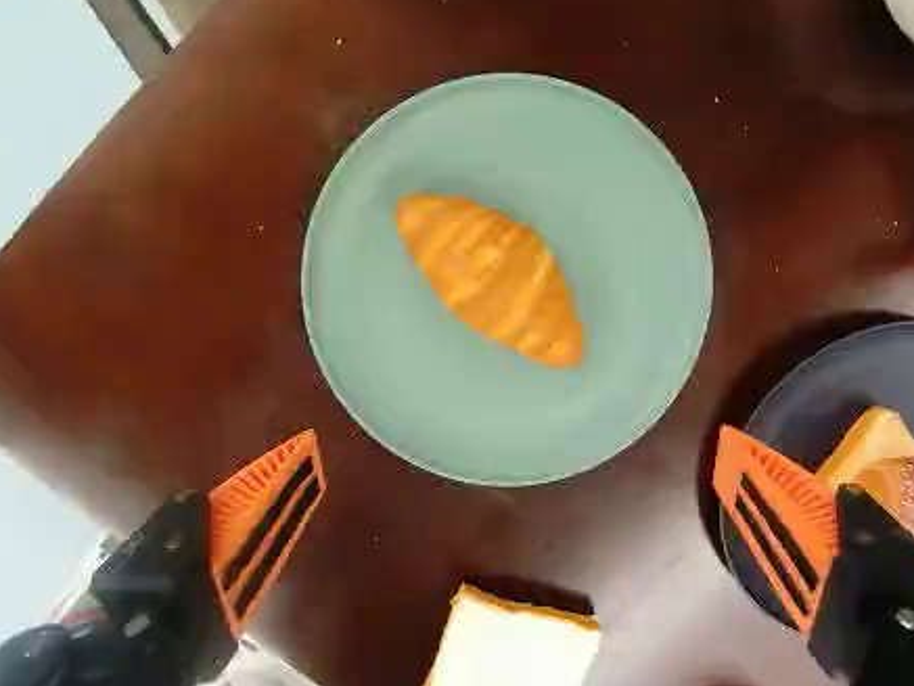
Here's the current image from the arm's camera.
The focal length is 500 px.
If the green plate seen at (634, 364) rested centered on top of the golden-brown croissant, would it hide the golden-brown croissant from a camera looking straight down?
yes
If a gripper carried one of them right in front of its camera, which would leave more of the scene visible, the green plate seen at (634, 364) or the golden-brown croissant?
the golden-brown croissant
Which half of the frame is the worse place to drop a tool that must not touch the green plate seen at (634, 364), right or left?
right
